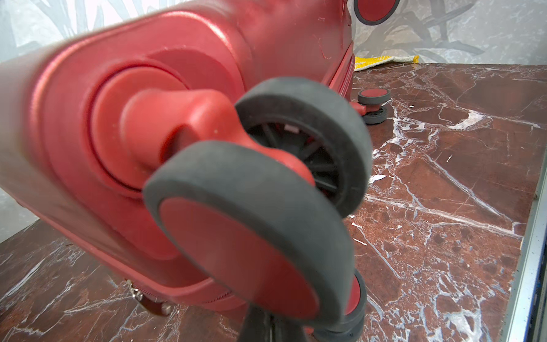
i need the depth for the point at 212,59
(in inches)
around 3.6 inches

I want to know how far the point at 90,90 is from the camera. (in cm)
around 6.4 centimetres

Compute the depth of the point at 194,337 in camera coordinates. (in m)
around 0.225 metres

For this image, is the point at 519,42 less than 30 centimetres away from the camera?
no

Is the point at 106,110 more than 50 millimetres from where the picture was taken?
yes

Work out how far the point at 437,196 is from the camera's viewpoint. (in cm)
around 26.3 centimetres

